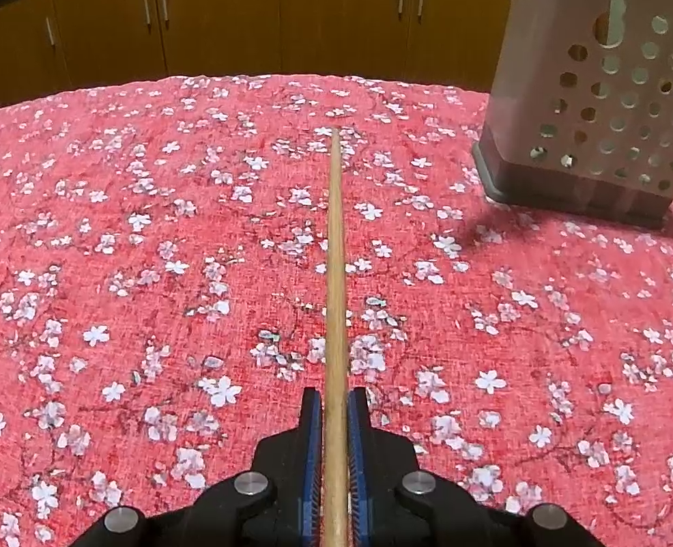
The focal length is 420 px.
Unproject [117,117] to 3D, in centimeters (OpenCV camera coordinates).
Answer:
(-15.4, -11.3, 25.5)

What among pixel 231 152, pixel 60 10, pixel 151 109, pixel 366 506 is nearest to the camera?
pixel 366 506

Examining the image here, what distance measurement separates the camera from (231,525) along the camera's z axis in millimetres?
59

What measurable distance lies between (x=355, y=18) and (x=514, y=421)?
1.252 m

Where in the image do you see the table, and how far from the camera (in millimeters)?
(63,263), 164 millimeters

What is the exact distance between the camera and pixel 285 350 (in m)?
0.141

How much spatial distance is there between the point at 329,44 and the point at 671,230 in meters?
1.174

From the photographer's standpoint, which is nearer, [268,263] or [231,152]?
[268,263]

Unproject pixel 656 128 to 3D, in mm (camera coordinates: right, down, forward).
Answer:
(162, -77, 159)

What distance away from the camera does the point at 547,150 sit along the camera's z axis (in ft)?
0.599

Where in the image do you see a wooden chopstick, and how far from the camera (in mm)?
(334,263), 157 mm

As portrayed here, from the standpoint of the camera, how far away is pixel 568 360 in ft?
0.466

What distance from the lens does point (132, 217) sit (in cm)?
18.5

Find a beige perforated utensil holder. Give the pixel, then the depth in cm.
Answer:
(616, 105), 15.6 cm

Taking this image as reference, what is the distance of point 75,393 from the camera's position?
12.3 cm

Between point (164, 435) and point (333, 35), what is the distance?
126.8cm

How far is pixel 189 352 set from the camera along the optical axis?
0.138 meters

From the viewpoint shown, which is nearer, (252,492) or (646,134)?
(252,492)

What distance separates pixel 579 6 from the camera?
0.124 metres

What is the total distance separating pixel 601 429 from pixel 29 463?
0.200m
